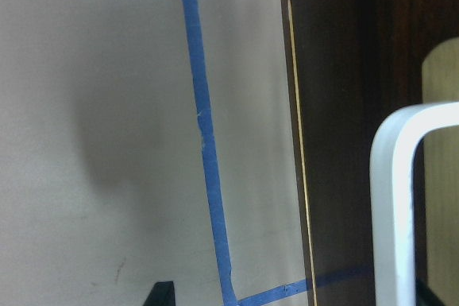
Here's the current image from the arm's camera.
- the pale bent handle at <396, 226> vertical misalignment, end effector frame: 37 millimeters up
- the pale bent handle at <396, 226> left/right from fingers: 35 millimeters right
